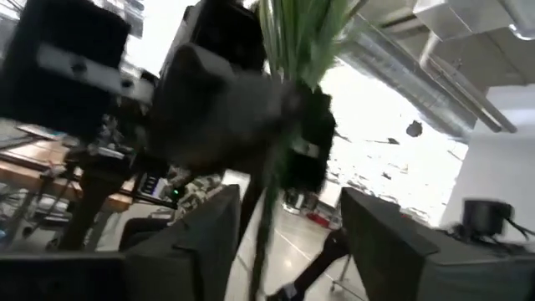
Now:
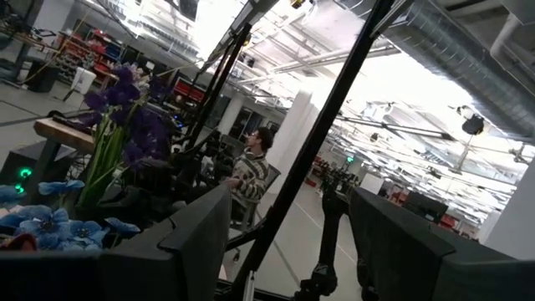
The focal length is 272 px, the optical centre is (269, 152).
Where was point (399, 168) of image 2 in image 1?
[355, 174]
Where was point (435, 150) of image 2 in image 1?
[385, 154]
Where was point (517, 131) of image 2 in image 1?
[449, 132]
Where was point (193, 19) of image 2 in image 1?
[140, 37]
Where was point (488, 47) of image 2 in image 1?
[418, 60]
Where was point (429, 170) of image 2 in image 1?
[381, 173]
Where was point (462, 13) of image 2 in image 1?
[394, 31]
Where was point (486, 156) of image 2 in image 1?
[427, 156]
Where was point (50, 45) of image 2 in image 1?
out of view
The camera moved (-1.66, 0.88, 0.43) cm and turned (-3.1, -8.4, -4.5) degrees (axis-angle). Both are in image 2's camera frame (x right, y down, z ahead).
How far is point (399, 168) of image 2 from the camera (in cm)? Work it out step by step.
Same point in image 1: (355, 174)
Lens distortion: small
Corrected for the turn = (355, 174) rotated by (3.1, 8.4, 4.5) degrees = (399, 169)
Parallax in y = 169 - 168 = 1 px, too small to triangulate
Depth by eye ≈ 491.3 cm
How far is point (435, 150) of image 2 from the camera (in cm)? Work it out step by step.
Same point in image 1: (385, 154)
Lens distortion: small
Corrected for the turn = (385, 154) rotated by (3.1, 8.4, 4.5) degrees = (436, 150)
Parallax in x = 436 - 435 = 1 px, too small to triangulate
Depth by eye ≈ 465.0 cm
